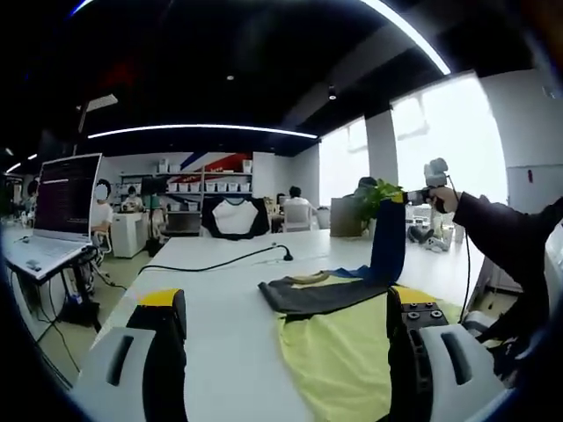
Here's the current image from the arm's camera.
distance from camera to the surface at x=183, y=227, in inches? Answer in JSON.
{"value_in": 176.5}
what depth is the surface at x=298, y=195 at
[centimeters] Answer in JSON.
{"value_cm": 325.3}
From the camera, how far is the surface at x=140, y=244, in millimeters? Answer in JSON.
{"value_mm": 2761}
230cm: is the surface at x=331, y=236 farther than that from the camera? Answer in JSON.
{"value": false}
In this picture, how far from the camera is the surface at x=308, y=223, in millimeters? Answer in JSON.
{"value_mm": 3048}
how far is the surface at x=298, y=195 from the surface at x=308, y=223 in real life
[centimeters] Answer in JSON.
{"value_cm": 54.3}
